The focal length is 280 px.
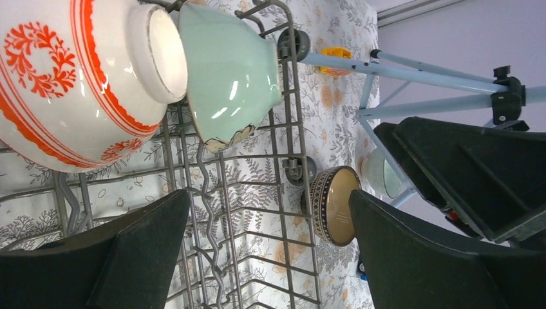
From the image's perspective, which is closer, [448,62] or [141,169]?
[141,169]

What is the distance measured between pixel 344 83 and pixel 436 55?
27.0cm

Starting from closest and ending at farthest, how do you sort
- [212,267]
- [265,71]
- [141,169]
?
[265,71], [141,169], [212,267]

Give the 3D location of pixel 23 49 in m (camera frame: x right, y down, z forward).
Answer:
(-0.093, -0.040, 0.102)

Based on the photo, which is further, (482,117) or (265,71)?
(482,117)

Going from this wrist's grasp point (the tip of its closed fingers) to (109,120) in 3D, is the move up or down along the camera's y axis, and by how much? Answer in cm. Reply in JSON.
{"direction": "up", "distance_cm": 3.6}

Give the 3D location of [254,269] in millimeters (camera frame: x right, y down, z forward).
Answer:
(-25, 136, 335)

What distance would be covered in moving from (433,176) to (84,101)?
0.183 metres

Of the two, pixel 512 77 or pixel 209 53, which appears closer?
pixel 209 53

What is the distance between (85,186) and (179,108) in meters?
0.103

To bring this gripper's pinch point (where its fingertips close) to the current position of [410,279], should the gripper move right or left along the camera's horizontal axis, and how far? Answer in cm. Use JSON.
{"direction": "right", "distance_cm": 4.4}

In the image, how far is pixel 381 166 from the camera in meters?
0.513

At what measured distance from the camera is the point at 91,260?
0.068 meters

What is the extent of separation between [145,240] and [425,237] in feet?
0.300

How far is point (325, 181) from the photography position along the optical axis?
0.362m

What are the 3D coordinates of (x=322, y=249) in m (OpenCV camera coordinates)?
(0.078, 0.150, 0.453)

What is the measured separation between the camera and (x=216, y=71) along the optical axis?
18.0 cm

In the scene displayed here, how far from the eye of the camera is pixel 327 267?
0.464 m

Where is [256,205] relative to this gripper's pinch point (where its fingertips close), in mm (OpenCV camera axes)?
(-20, 40, 191)

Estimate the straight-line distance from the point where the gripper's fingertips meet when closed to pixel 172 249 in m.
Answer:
0.055

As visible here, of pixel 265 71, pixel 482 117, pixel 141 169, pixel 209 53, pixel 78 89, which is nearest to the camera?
pixel 78 89

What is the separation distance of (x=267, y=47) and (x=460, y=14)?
0.605 meters

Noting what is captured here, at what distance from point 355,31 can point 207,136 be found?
48.5cm

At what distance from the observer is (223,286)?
0.293 m

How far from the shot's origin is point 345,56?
43.5 centimetres

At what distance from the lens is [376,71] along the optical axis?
0.317 meters

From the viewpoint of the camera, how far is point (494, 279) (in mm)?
53
